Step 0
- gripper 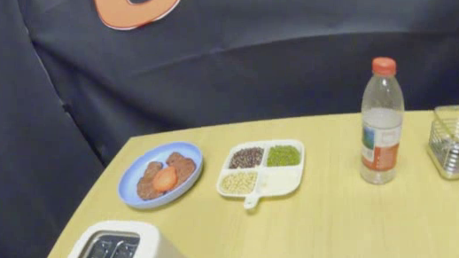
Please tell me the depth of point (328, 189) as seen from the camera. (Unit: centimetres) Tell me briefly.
Maybe 44.5 cm.
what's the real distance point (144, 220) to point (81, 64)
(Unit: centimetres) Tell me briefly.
About 64.0 cm apart.
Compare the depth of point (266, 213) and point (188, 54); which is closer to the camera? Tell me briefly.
Point (266, 213) is closer.
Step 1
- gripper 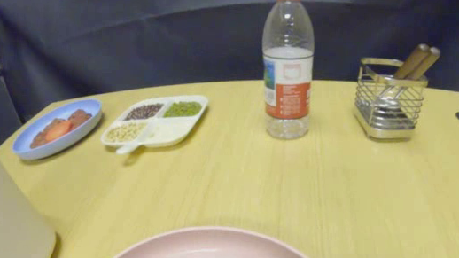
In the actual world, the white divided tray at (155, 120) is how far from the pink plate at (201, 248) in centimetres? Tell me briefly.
Around 27.8 cm, point to point.
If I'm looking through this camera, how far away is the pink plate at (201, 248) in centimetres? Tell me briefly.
About 20.9 cm from the camera.
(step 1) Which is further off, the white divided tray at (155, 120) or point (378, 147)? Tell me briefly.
The white divided tray at (155, 120) is deeper.
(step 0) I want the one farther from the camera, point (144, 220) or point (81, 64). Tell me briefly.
Point (81, 64) is the more distant one.
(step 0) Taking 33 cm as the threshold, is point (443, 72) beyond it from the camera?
Yes
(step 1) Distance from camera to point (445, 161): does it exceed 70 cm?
No
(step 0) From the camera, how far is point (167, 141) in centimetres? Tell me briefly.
It's roughly 75.8 cm from the lens.
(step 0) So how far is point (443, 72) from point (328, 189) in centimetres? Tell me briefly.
My estimate is 53.9 cm.
